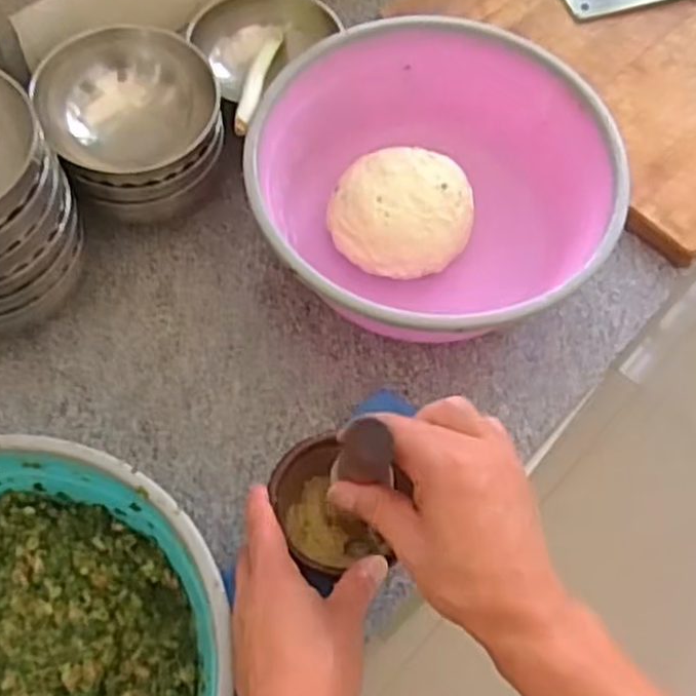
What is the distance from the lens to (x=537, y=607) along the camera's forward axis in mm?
388

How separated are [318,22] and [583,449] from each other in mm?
1106

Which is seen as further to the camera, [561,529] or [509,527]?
[561,529]

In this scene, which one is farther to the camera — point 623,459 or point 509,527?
point 623,459

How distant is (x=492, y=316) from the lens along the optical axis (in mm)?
565

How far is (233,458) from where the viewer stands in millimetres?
626

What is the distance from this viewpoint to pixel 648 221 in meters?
0.706

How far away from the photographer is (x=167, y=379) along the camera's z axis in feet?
2.145

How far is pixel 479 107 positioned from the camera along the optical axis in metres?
0.715

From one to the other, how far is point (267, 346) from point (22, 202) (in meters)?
0.225

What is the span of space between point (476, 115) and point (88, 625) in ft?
1.717

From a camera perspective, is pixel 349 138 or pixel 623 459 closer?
pixel 349 138

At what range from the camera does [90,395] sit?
2.114 ft

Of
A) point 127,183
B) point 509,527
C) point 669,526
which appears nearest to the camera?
point 509,527

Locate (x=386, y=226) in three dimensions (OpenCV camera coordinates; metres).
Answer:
(0.031, -0.099, 0.651)

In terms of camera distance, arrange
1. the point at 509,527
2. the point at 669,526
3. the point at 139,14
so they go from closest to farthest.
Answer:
the point at 509,527, the point at 139,14, the point at 669,526

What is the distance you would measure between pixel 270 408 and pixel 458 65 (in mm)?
345

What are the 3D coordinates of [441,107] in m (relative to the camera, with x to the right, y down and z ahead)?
(0.084, -0.216, 0.717)

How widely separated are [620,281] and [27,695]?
0.569 m

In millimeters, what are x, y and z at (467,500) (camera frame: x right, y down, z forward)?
(59, 75, 391)

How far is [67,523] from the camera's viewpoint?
1.789ft

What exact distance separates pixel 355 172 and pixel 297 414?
0.209 meters

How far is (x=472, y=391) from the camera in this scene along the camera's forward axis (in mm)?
658
